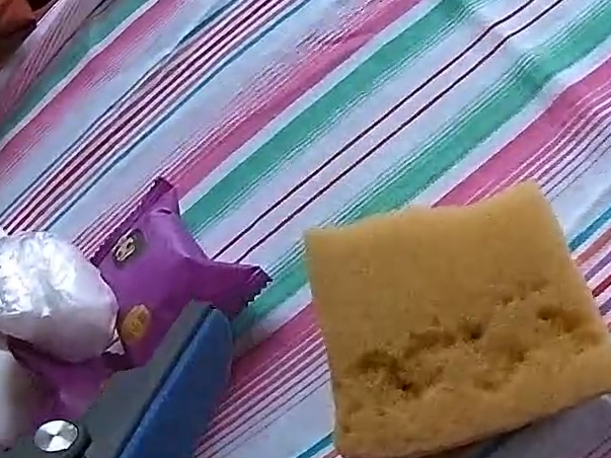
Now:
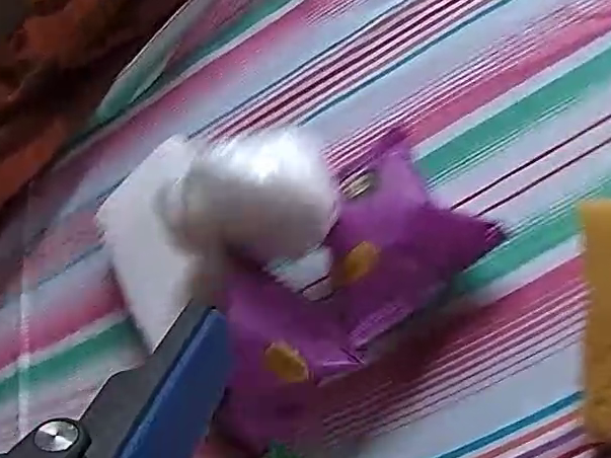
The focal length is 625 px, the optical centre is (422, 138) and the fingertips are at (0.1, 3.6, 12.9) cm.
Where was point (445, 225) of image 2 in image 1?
[207, 275]
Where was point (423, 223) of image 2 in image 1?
[187, 276]
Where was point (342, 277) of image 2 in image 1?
[124, 341]
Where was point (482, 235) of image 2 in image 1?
[246, 278]
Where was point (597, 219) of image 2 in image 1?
[321, 250]
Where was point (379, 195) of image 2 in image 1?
[146, 254]
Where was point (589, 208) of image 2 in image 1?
[315, 239]
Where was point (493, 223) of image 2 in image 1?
[254, 265]
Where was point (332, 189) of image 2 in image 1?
[98, 263]
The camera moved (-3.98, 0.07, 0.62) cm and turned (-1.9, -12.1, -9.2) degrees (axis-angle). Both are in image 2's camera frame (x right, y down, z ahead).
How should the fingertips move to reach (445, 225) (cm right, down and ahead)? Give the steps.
Same point in image 1: (207, 275)
Lens distortion: too large to triangulate
Estimated depth ≈ 18.2 cm
Right of the camera = (x - centre x) · depth / focal length = (445 - 422) · 18.2 / 625 = 0.7 cm
Down from the camera = (y - centre y) · depth / focal length = (225 - 138) · 18.2 / 625 = 2.5 cm
From the fingertips = (right, down, depth) - fingertips = (0.7, 2.5, 18.2) - (0.1, 3.6, 12.9) = (0.6, -1.1, 5.3) cm
Would the fingertips close on that exact spot? no
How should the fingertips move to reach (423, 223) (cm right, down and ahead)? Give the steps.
Same point in image 1: (187, 276)
Lens distortion: too large to triangulate
Estimated depth ≈ 18.3 cm
Right of the camera = (x - centre x) · depth / focal length = (423 - 422) · 18.3 / 625 = 0.0 cm
Down from the camera = (y - centre y) · depth / focal length = (223 - 138) · 18.3 / 625 = 2.5 cm
From the fingertips = (right, down, depth) - fingertips = (0.0, 2.5, 18.3) - (0.1, 3.6, 12.9) = (-0.1, -1.1, 5.4) cm
Would the fingertips close on that exact spot? no
